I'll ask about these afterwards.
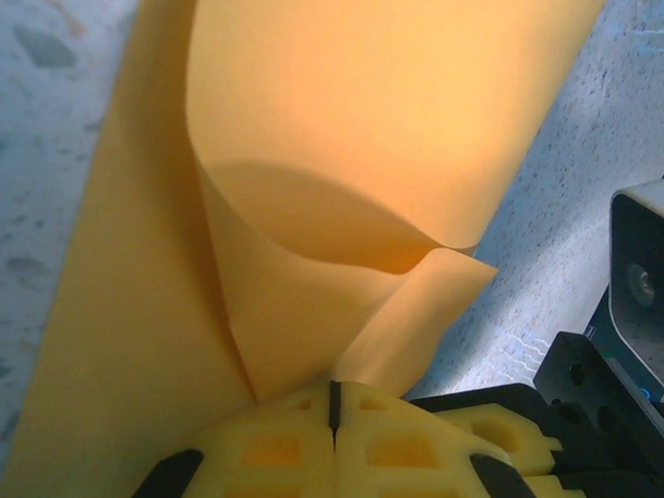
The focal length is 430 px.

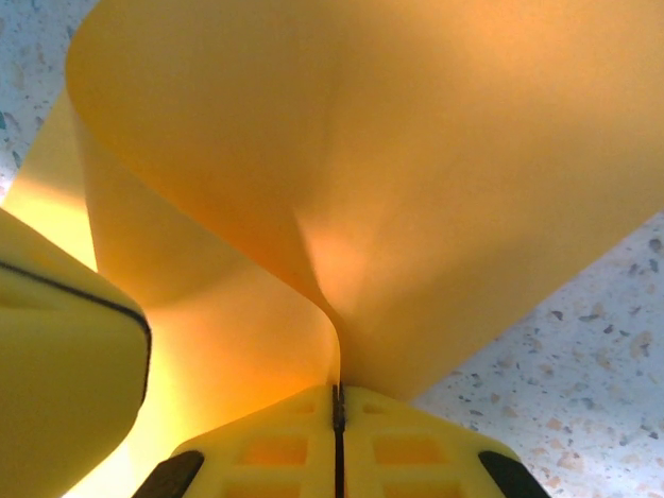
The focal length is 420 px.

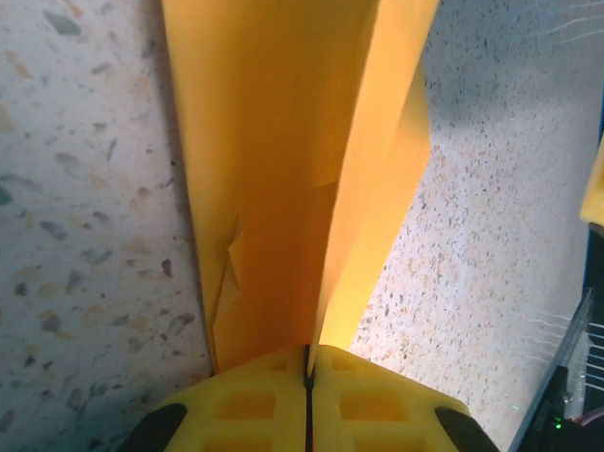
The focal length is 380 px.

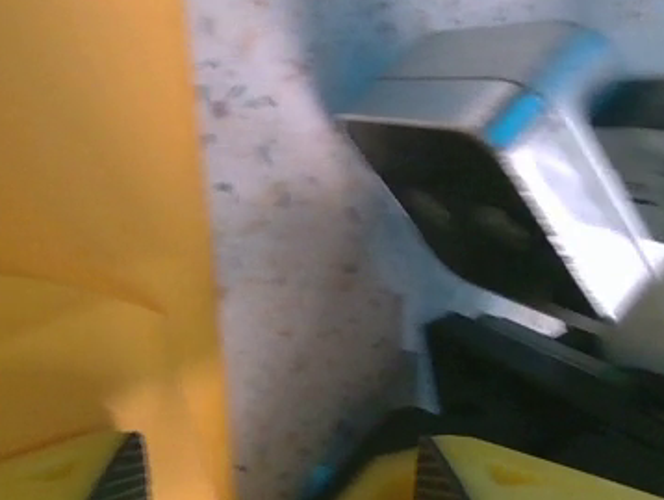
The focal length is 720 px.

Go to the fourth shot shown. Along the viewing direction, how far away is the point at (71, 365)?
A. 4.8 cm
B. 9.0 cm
B. 9.0 cm
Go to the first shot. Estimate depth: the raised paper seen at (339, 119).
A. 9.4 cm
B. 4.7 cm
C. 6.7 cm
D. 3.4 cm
C. 6.7 cm
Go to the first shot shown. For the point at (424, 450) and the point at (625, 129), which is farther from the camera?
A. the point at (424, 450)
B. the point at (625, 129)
B. the point at (625, 129)
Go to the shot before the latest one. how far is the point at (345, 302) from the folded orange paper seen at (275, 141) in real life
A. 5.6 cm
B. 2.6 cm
A. 5.6 cm
